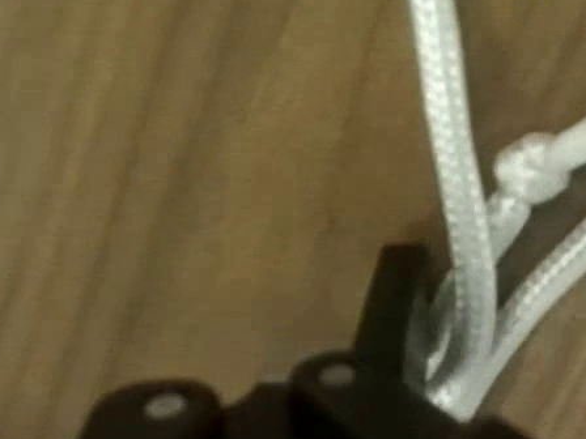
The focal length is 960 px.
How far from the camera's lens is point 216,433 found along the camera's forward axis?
0.373 ft

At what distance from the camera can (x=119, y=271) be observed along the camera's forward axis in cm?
16.4

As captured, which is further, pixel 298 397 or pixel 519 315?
pixel 519 315

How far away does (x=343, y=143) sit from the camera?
0.503ft

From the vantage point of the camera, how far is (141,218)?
16.0 cm

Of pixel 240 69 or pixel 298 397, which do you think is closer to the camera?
pixel 298 397

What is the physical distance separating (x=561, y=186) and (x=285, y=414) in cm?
6.3

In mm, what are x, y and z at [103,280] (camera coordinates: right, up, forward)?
(-29, -9, 164)

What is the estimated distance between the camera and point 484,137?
0.152 metres

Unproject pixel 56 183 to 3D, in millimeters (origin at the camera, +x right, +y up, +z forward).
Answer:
(-35, 6, 158)

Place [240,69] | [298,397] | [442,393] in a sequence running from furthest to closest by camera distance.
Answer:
[442,393]
[240,69]
[298,397]

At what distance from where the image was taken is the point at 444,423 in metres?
0.101

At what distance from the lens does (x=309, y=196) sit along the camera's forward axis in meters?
0.157

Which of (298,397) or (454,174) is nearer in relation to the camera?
(298,397)

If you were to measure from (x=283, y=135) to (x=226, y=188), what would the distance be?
1.3 cm

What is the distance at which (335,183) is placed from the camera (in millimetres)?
156

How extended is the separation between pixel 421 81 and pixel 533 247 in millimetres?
36

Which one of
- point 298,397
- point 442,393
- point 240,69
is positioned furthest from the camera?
point 442,393

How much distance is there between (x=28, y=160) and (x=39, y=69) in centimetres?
1.4

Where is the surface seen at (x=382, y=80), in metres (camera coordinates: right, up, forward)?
(0.014, 0.022, 0.149)

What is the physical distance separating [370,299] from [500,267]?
3.3 cm

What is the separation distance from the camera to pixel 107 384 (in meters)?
0.173
